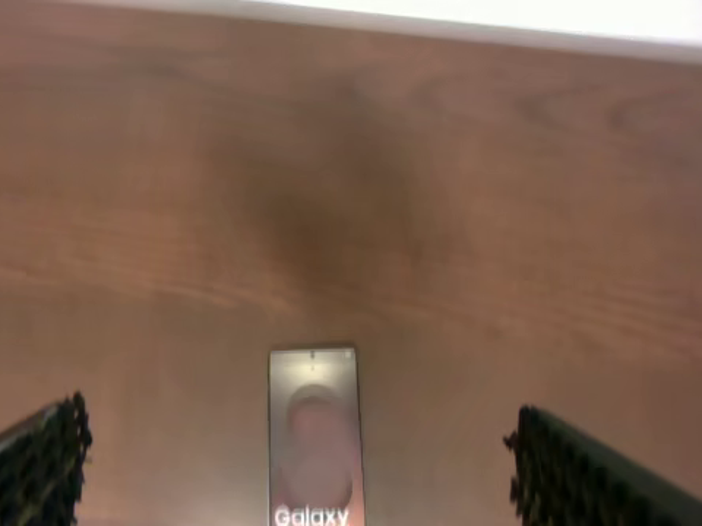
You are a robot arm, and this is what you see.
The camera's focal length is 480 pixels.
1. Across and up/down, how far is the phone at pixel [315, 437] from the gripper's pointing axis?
Shift 4 millimeters right and 228 millimeters down.
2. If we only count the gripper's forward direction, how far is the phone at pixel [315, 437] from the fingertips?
Around 216 millimeters forward.
